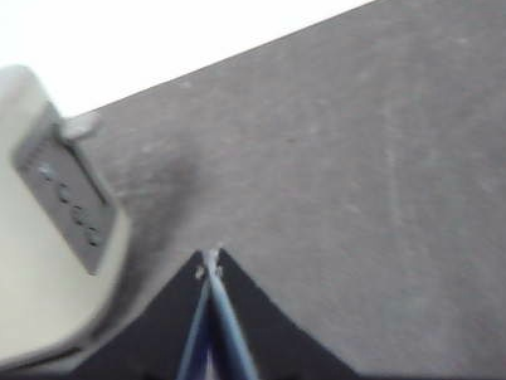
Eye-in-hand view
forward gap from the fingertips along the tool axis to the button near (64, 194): 257 mm
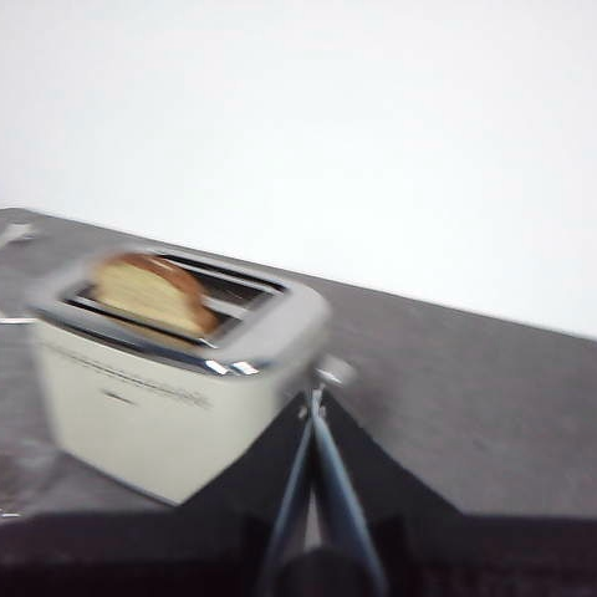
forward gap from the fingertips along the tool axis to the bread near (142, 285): 297 mm
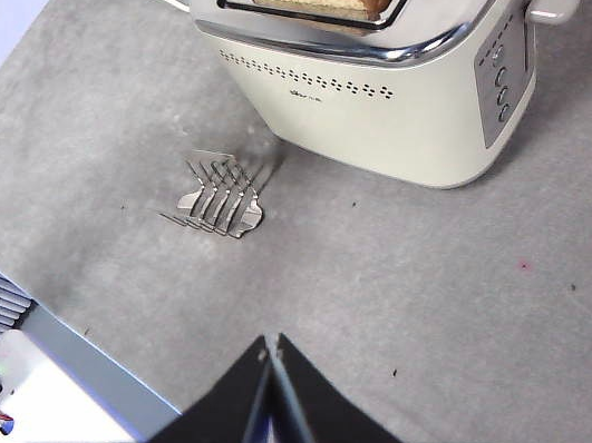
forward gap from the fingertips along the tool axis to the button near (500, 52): 253 mm
